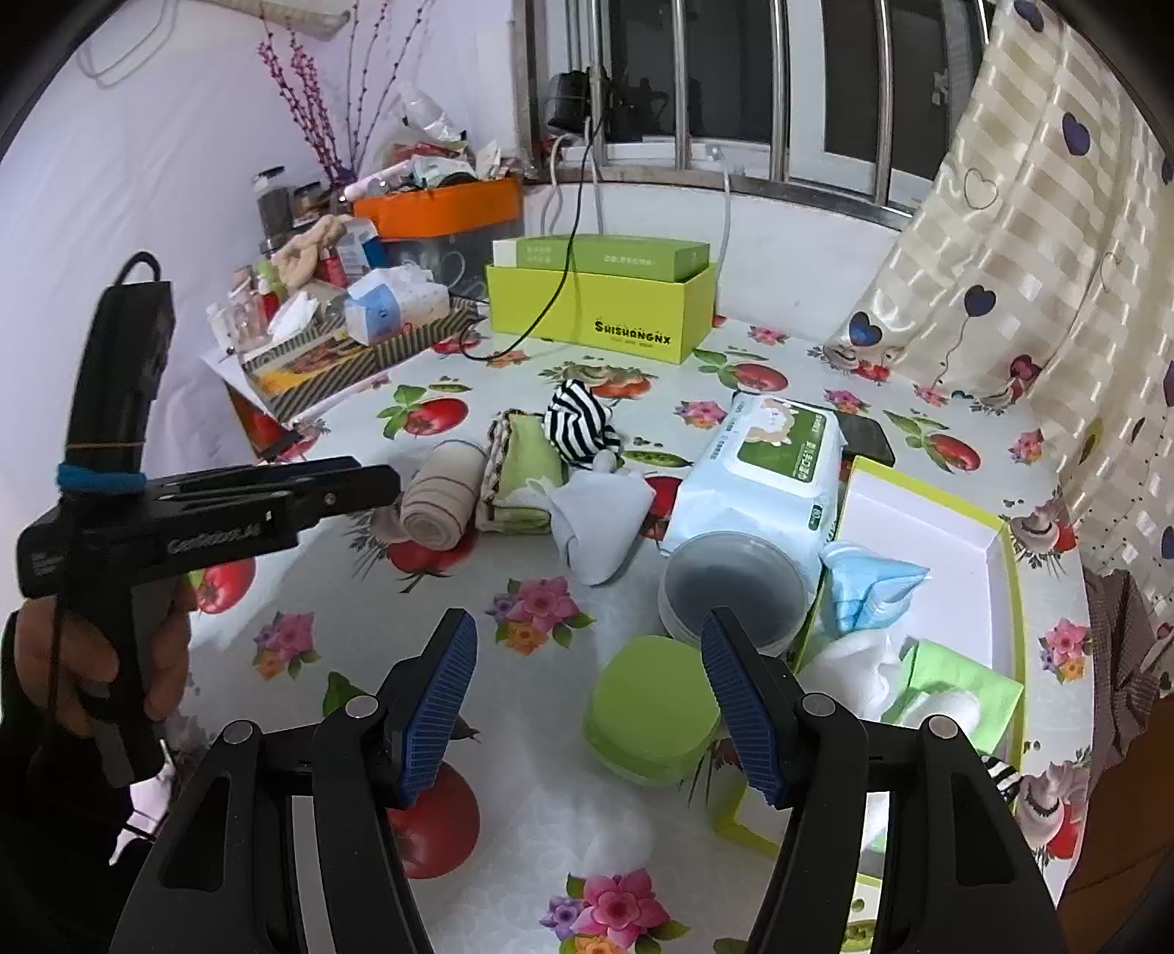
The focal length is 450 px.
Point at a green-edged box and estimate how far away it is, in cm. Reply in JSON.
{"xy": [629, 256], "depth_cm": 43.9}
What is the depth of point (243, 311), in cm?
58.8
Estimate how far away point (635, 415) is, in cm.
40.9
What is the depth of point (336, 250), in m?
0.663
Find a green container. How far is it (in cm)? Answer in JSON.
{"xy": [654, 717], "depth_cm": 15.1}
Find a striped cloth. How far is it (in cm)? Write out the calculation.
Location: (577, 422)
Edge pixels: (553, 446), (605, 407)
Size in the image = sqrt((605 - 553)**2 + (446 - 407)**2) = 65 px
Real size ~ 4.6 cm
Distance from the camera = focal length * real size / size in the image = 450 * 4.6 / 65 = 31.8 cm
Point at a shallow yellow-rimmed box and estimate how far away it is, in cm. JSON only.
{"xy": [633, 316], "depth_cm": 48.2}
